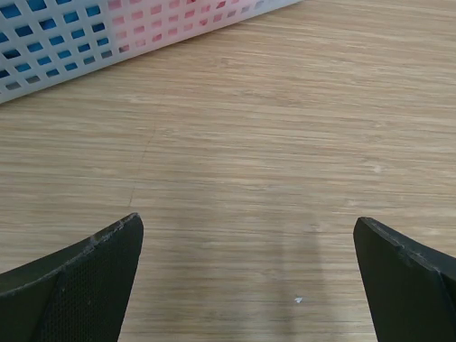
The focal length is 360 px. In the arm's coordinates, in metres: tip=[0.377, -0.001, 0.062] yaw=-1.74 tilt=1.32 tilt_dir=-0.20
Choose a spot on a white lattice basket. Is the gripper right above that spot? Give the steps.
White lattice basket: at (50, 24)
Where the gripper would land: (245, 254)
Error right in the picture: about -0.099 m
Error up in the picture: about 0.095 m
Picture right, in the arm's axes = (cos(yaw), sin(yaw)) = (cos(-1.74), sin(-1.74)) = (-0.168, -0.986)
Picture up, in the arm's axes = (-sin(yaw), cos(yaw)) = (0.986, -0.168)
Move = error right * picture right + error up * picture up = -0.099 * (-0.168, -0.986) + 0.095 * (0.986, -0.168) = (0.110, 0.082) m
Target = tip + move = (0.377, -0.001) + (0.110, 0.082) = (0.487, 0.081) m
Length of the move = sqrt(0.110^2 + 0.082^2) = 0.137 m
Lined up (within 0.02 m)? 0.137 >= 0.02, so no
